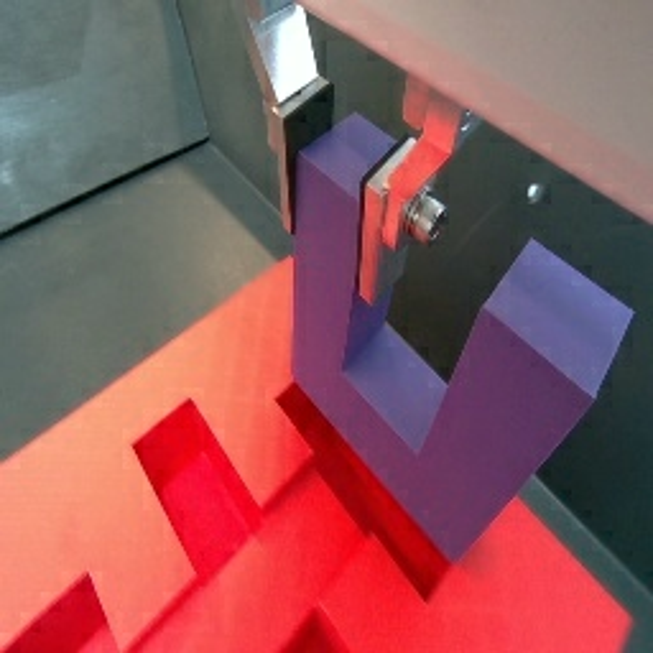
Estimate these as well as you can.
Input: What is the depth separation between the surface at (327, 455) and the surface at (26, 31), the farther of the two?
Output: ~11.8 cm
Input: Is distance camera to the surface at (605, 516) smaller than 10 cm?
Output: No
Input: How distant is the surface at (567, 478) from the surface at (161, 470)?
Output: ~24.8 cm
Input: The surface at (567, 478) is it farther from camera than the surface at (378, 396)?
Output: Yes
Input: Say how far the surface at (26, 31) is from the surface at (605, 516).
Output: ~53.7 cm
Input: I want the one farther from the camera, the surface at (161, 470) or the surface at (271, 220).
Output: The surface at (271, 220)
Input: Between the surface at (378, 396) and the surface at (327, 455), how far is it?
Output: ~8.4 cm
